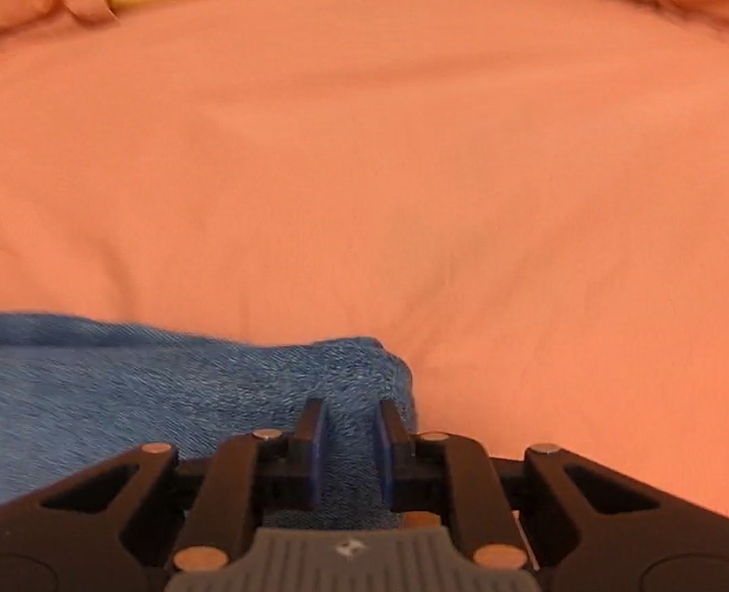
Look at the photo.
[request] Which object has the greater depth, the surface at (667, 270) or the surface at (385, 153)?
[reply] the surface at (385, 153)
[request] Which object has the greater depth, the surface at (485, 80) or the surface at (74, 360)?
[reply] the surface at (485, 80)
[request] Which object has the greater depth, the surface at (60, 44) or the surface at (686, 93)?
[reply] the surface at (60, 44)
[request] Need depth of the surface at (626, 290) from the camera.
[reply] 0.202 m
